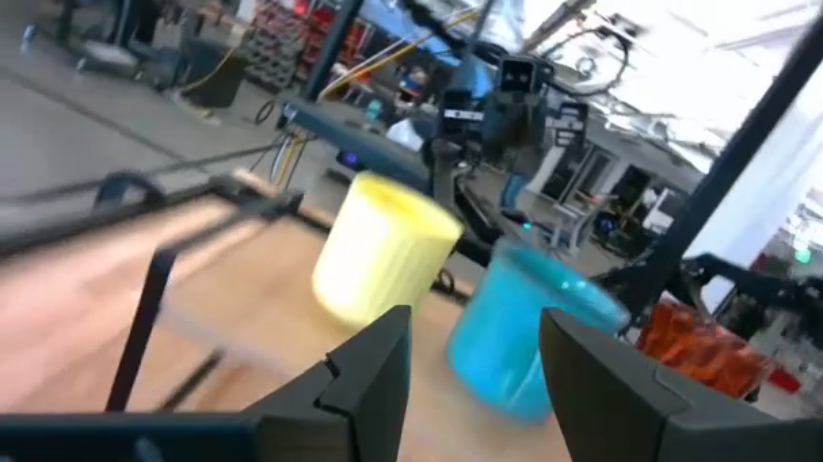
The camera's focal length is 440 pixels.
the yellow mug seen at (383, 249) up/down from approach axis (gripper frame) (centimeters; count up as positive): -5.9
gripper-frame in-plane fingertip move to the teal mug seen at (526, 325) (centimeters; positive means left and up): -5.9, -12.1
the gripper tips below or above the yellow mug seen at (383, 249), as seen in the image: below
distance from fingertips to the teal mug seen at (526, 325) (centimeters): 24.8
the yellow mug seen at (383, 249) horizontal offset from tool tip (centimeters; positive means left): 5.2
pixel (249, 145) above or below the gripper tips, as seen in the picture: above
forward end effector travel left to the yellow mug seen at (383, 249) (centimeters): 21.4
